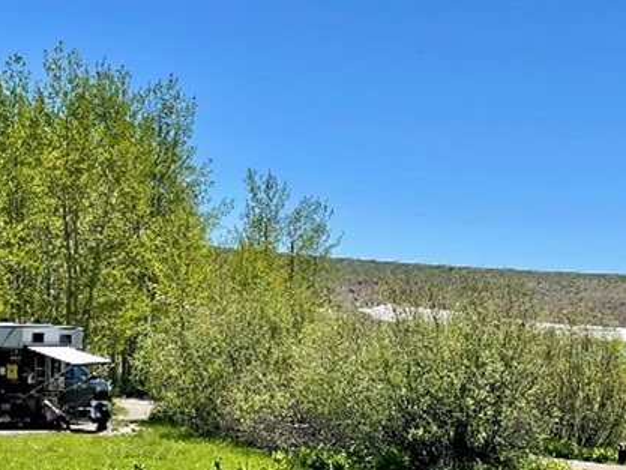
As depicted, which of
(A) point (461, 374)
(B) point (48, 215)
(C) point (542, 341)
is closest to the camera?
(A) point (461, 374)

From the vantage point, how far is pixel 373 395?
61.8 ft

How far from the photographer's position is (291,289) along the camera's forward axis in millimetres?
31103

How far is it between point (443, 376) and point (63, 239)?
19.6 m

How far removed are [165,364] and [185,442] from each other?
4871 mm

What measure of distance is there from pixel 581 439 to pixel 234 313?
9.93 metres

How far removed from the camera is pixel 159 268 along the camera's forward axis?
35.4 m

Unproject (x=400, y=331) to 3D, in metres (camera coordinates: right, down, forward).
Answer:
(1.73, 1.90, 19.32)

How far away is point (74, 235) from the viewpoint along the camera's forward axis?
112 ft

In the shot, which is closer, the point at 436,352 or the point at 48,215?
the point at 436,352

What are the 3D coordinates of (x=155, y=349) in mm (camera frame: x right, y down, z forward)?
(-4382, 3172, 27010)

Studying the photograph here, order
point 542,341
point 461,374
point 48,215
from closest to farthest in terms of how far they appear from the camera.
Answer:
point 461,374 → point 542,341 → point 48,215

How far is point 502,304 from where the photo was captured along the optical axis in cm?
1887

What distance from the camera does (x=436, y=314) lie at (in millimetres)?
19297

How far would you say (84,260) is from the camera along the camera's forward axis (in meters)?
34.0

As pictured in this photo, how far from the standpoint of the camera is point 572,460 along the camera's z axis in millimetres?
23125

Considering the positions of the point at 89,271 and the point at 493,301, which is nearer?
the point at 493,301

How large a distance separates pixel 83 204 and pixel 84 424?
10047 millimetres

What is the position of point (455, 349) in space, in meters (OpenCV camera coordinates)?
(2.66, 2.13, 18.17)

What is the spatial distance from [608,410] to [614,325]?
2864 mm

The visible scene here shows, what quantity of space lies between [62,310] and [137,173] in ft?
18.2

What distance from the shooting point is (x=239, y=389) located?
23.0m

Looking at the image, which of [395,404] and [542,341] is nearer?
[395,404]
